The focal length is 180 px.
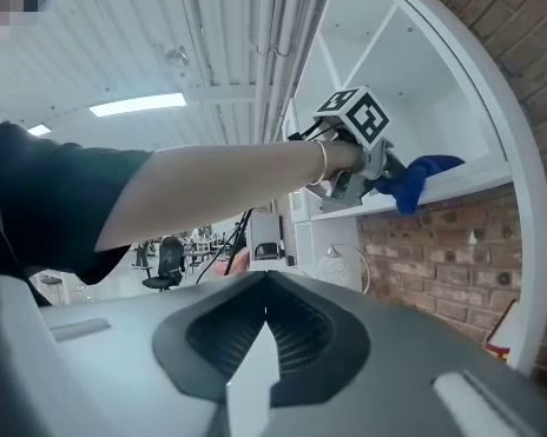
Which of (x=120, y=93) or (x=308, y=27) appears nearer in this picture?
(x=308, y=27)

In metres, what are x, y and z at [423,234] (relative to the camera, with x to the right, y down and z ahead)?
(0.518, 0.075, 0.523)

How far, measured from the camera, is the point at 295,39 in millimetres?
946

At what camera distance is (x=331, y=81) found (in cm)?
67.9

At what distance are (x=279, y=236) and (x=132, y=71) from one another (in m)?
3.24

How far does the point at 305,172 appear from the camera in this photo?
21.1 cm

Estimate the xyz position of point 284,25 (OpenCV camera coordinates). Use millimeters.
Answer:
(88, -1300, 789)

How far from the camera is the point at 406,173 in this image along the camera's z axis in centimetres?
24.0

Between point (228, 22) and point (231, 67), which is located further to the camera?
point (231, 67)

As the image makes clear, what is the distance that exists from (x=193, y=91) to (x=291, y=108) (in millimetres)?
1760

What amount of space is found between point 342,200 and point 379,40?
348 millimetres

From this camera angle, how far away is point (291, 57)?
3.655 ft

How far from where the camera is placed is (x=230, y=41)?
1.19 meters

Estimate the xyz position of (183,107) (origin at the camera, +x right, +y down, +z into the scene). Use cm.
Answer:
(-134.7, -159.8, 213.4)

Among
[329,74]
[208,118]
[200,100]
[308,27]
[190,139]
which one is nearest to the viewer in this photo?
[329,74]

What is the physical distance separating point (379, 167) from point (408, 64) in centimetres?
34.9

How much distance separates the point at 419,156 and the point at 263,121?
7.058 feet

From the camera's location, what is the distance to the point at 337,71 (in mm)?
398

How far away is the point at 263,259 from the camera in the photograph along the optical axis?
9.851ft

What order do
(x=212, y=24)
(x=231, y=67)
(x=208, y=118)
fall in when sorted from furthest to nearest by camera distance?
(x=208, y=118), (x=231, y=67), (x=212, y=24)

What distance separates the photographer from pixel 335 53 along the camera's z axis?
40.5 centimetres

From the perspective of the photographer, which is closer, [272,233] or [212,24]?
[212,24]

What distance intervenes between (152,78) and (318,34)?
218.6cm
